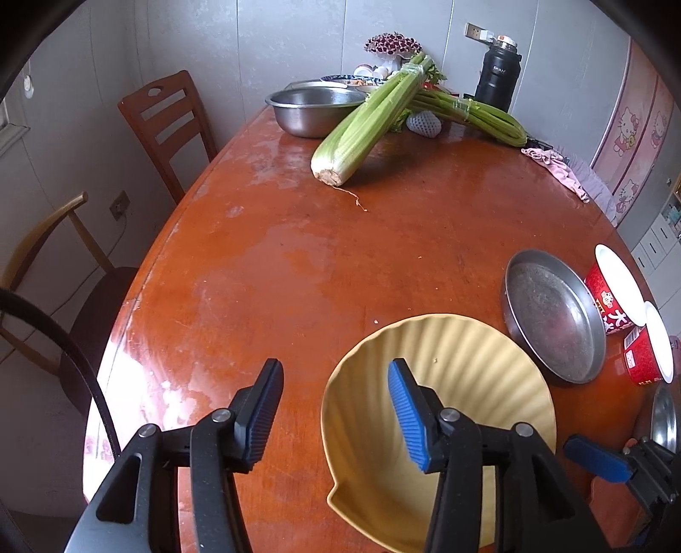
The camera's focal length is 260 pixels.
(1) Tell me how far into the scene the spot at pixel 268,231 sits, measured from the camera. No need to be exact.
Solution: 23 centimetres
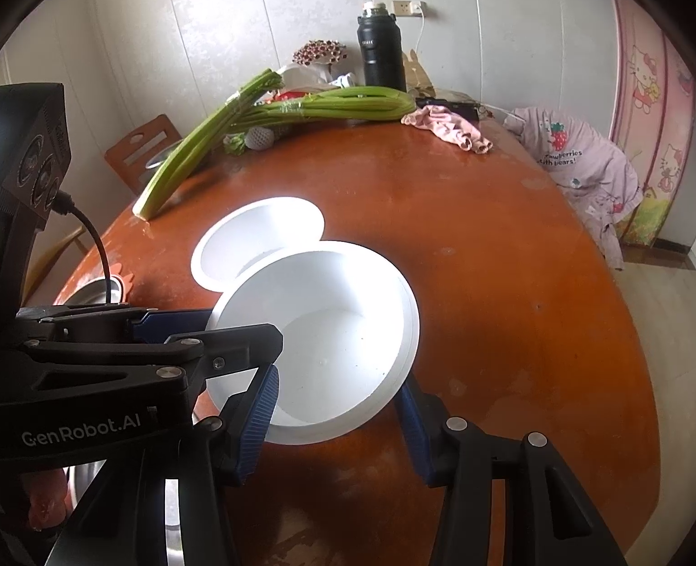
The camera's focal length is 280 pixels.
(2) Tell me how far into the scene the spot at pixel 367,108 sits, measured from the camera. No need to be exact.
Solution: 49 centimetres
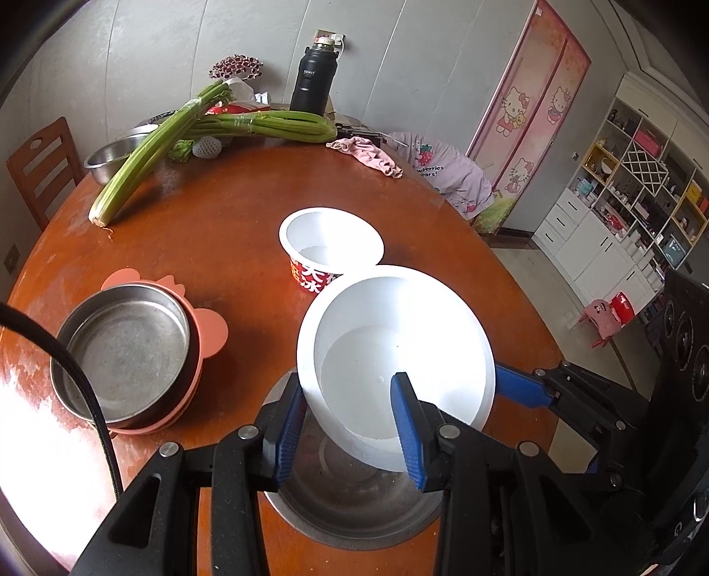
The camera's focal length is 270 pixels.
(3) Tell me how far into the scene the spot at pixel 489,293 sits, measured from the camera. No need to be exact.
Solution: 38 centimetres
